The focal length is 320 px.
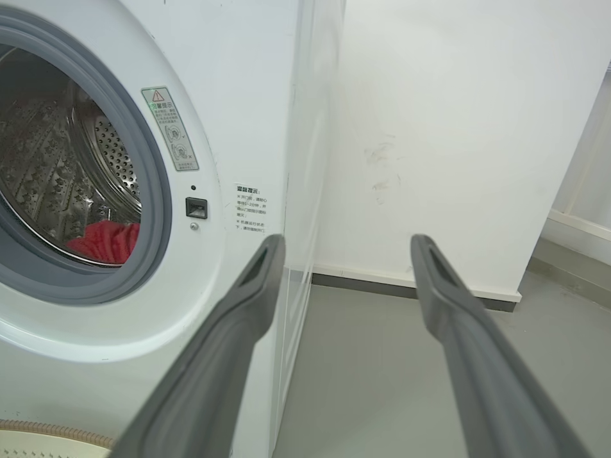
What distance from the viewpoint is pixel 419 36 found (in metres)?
0.75

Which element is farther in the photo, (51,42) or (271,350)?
(271,350)

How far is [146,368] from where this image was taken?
1.479 feet

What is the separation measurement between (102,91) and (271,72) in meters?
0.17

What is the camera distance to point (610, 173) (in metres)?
1.21

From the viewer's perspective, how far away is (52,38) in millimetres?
309

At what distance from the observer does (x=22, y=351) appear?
482 mm

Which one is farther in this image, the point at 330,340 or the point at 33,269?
the point at 330,340

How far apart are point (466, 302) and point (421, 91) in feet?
2.81

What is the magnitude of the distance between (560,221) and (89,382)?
69.63 inches

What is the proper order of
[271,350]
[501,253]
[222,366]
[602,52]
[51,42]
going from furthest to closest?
[501,253]
[602,52]
[271,350]
[51,42]
[222,366]

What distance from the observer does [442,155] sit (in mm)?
856

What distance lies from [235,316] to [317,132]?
44.7cm

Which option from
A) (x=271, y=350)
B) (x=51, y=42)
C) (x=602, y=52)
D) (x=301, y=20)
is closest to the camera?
(x=301, y=20)

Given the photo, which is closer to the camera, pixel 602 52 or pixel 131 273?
pixel 131 273

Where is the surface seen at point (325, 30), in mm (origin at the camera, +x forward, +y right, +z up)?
(405, 26, 257)

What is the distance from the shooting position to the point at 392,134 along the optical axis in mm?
856

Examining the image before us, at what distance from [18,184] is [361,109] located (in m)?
0.75

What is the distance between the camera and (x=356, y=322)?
93.1 cm

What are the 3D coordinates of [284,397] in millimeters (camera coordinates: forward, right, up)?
(624, -39, -327)

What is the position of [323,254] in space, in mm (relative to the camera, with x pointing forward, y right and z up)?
(1032, 60, -82)

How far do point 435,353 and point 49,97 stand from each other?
1053mm

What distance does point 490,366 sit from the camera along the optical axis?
0.210 ft
